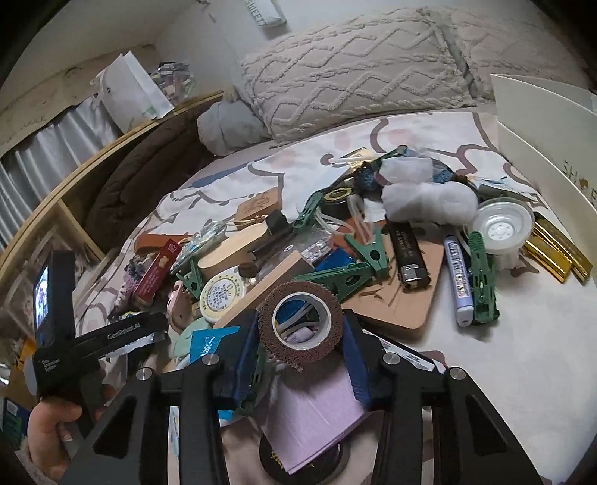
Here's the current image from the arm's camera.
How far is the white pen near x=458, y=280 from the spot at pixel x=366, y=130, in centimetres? 30.5 centimetres
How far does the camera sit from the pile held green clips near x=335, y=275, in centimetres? 14.4 centimetres
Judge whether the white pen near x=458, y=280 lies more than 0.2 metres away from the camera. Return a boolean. False
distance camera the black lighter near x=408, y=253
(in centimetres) 14.2 centimetres
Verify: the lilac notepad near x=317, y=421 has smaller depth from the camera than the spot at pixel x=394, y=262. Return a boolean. True
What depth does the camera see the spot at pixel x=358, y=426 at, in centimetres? 9.7 centimetres
